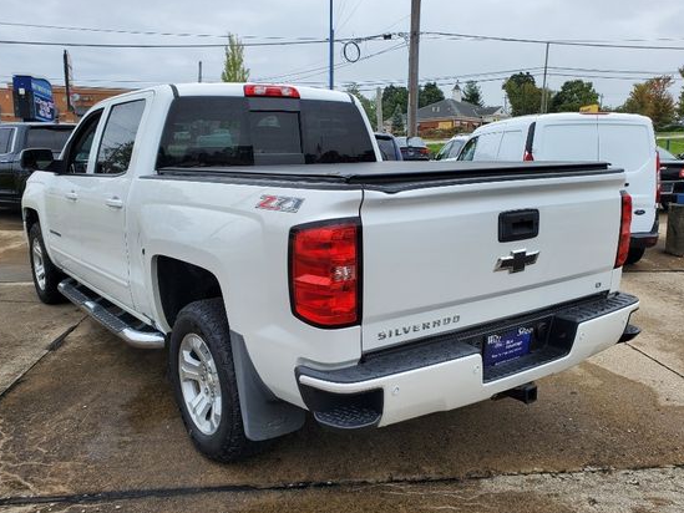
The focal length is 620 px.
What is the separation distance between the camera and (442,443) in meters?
3.48

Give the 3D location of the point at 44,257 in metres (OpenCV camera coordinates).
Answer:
(-2.91, 0.01, 6.07)

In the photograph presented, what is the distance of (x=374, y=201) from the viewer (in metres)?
2.37

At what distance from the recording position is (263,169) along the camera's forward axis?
333 centimetres

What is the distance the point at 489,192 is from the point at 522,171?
0.35 meters

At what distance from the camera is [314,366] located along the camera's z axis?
7.96ft

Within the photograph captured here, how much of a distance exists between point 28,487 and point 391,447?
187 cm

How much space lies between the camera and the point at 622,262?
3435 mm

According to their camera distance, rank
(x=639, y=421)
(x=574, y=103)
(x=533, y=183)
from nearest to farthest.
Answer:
1. (x=533, y=183)
2. (x=639, y=421)
3. (x=574, y=103)

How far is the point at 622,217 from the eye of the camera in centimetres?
336

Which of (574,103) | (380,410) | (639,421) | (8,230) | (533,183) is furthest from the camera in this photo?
(574,103)

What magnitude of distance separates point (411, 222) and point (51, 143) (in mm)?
10670

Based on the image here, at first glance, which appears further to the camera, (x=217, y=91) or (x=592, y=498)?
(x=217, y=91)

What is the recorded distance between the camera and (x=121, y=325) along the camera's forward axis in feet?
13.3

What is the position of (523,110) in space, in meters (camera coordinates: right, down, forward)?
(21.69, -17.44, 74.61)

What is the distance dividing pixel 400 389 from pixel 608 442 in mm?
1782

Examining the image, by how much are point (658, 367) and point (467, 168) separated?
284 centimetres

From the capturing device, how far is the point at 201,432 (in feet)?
10.7

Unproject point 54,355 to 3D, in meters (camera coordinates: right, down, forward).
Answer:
(-2.28, 0.79, 4.90)

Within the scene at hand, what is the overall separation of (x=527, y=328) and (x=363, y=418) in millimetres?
1040

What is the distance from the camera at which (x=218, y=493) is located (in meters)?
2.98

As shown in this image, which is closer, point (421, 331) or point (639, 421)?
point (421, 331)

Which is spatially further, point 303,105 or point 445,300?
point 303,105
